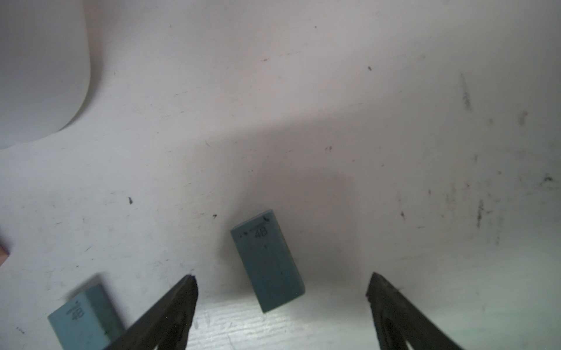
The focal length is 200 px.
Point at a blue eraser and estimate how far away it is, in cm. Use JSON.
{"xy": [271, 270], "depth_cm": 10.4}
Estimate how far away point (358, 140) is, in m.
0.115
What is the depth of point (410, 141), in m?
0.114
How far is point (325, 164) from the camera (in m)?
0.115
